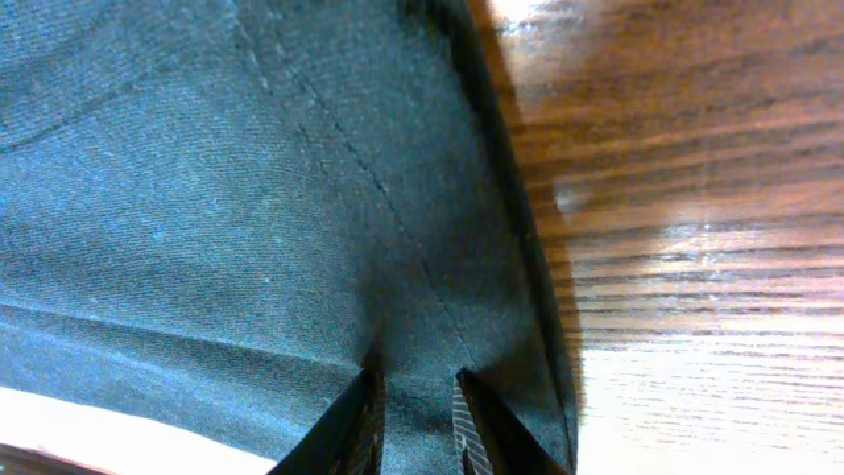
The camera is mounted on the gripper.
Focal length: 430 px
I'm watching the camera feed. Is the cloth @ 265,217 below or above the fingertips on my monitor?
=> above
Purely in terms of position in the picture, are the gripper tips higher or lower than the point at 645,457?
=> higher
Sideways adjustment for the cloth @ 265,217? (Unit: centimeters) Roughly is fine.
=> 3 left
